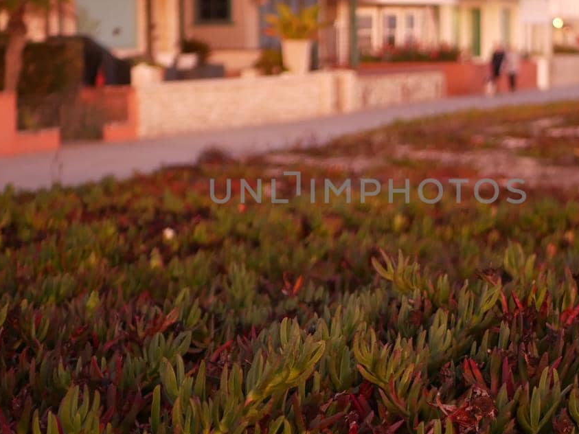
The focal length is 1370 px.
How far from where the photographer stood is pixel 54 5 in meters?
27.7

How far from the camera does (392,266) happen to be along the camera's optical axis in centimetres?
500

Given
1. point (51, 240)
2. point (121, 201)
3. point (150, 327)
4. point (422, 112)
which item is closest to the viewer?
point (150, 327)

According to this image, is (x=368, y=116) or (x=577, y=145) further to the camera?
(x=368, y=116)

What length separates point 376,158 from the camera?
1847cm

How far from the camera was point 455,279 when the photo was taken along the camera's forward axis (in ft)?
19.5

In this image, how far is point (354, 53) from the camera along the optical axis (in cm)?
4167

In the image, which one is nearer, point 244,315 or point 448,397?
point 448,397

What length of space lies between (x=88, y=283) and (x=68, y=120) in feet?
55.1

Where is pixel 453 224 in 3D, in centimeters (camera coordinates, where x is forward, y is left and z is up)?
(886, -106, -5)

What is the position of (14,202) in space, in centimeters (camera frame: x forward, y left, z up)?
(980, 193, 11)

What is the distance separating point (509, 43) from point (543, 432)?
61310 mm

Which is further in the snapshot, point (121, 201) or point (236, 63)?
point (236, 63)

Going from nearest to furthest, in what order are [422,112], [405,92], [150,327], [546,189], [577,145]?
1. [150,327]
2. [546,189]
3. [577,145]
4. [422,112]
5. [405,92]

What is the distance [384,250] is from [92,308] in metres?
2.54

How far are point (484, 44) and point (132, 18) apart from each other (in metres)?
32.1

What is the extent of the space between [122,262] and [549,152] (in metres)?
14.1

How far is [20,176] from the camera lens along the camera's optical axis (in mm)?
17377

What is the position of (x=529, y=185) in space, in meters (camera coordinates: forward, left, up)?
(14.15, -2.49, 0.33)

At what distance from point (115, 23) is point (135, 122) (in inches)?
351

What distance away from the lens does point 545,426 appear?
3431 mm

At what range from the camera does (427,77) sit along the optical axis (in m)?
42.0

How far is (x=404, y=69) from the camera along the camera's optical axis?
1788 inches
